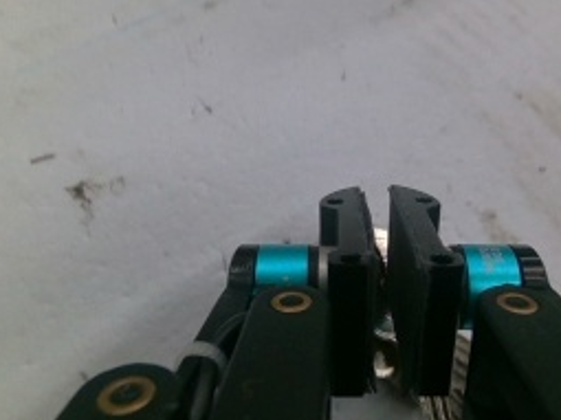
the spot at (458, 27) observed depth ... 18 cm.
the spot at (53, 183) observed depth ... 12 cm.
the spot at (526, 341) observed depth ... 6 cm.
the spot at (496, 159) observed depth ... 15 cm.
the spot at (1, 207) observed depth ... 12 cm.
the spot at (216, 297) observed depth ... 12 cm.
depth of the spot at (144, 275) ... 12 cm.
